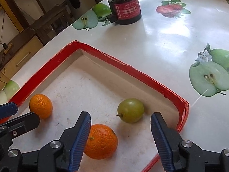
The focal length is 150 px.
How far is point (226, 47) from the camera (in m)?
0.188
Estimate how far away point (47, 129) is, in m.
0.179
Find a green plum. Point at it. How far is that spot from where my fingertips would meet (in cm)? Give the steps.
Where the fingertips would meet: at (120, 118), depth ≈ 12.9 cm
Green plum: at (130, 110), depth ≈ 14.6 cm
Forward = object depth - fingertip depth = 14.6 - 12.9 = 1.7 cm
Right of the fingertips ≈ 1.0 cm
Down from the fingertips ≈ -0.3 cm
Straight-line distance = sqrt(forward^2 + right^2 + down^2) = sqrt(1.7^2 + 1.0^2 + (-0.3)^2) = 2.0 cm
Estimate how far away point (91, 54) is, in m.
0.225
